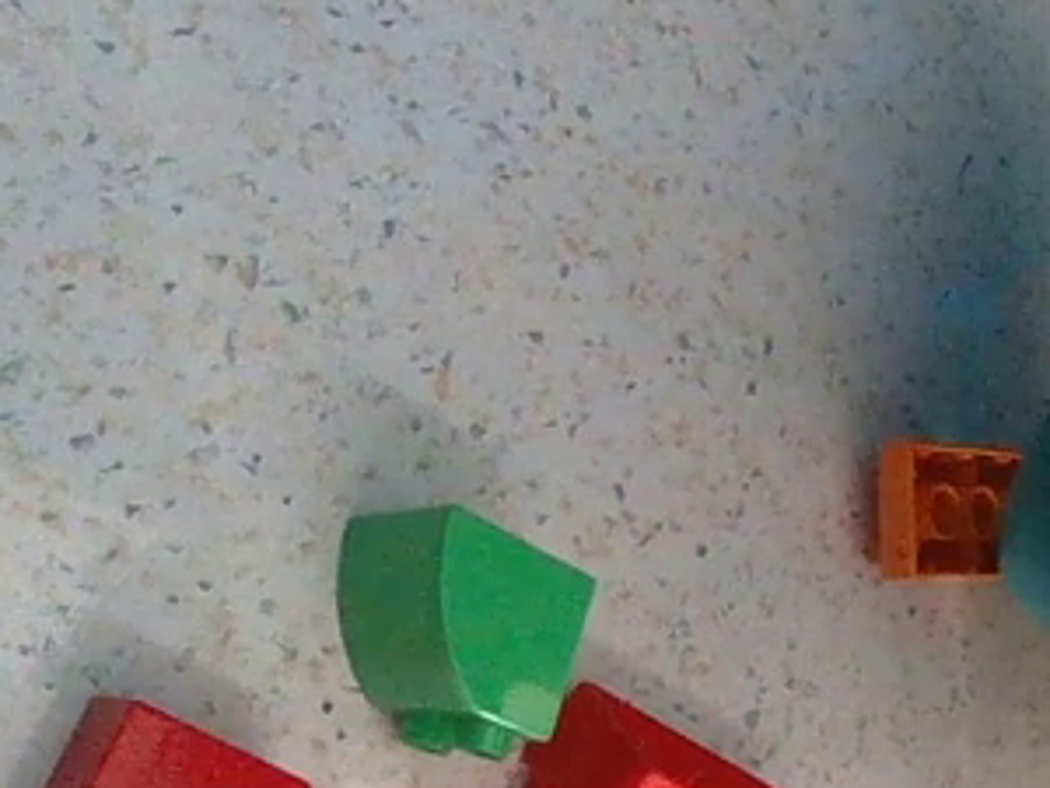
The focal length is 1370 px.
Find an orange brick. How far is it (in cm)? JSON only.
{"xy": [943, 502], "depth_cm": 32.3}
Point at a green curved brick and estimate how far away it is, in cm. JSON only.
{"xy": [460, 625], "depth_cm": 21.1}
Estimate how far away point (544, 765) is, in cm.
24.8
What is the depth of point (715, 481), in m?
0.297
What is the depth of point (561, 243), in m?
0.272
